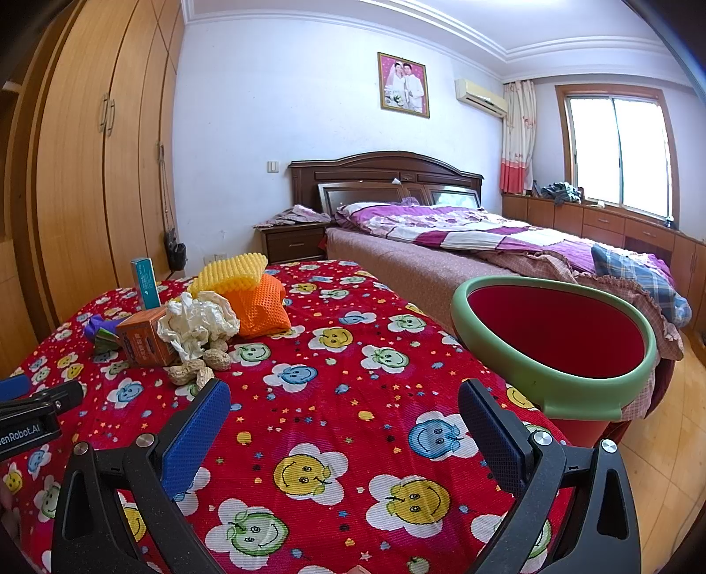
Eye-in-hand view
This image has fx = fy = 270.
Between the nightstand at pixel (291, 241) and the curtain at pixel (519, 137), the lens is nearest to the nightstand.
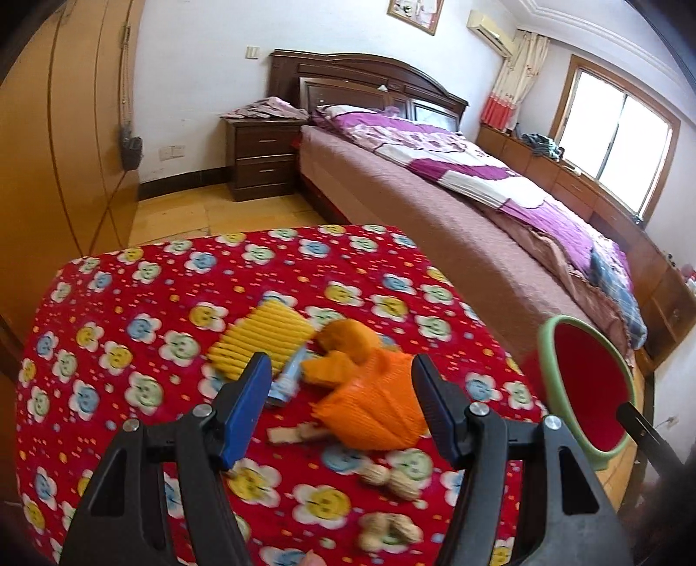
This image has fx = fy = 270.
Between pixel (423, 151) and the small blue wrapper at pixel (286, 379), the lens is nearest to the small blue wrapper at pixel (286, 379).
